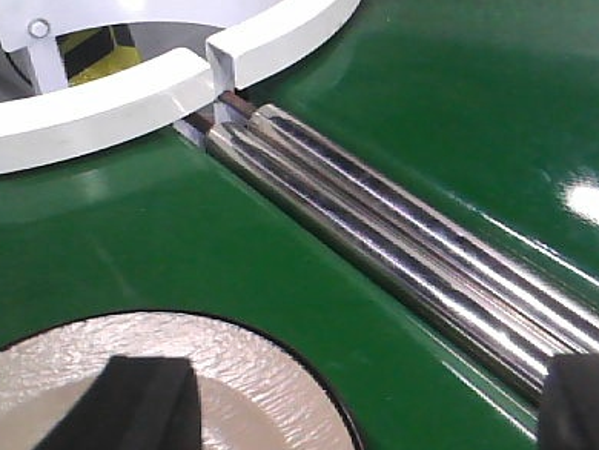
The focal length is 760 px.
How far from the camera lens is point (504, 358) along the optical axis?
0.42 m

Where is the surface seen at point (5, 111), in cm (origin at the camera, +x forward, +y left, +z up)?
(54.8, 20.1, 7.9)

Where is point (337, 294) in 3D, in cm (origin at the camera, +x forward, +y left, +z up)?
(46.3, -2.3, -4.2)

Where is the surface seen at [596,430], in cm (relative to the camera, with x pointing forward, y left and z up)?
(9.6, -3.8, -2.7)

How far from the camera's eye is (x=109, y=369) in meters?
0.12

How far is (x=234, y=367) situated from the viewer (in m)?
0.38

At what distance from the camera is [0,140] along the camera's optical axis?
0.54m

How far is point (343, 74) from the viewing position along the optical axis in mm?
642

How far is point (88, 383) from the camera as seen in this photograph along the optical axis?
1.273ft

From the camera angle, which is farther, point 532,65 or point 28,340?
point 532,65

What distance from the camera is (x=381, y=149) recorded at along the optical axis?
1.861 feet

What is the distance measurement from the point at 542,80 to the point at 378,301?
283mm

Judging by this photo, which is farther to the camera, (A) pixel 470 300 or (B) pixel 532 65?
(B) pixel 532 65

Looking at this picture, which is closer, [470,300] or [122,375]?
[122,375]

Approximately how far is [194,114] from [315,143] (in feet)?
0.34

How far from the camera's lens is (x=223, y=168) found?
0.56 meters

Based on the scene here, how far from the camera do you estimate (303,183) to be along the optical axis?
1.780ft

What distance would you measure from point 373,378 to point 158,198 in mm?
205

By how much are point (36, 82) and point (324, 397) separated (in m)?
0.88

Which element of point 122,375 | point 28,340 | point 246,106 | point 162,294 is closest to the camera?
point 122,375

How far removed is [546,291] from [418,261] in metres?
0.08

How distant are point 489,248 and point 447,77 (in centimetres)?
20.2

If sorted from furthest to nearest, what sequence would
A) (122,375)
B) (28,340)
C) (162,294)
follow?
(162,294), (28,340), (122,375)
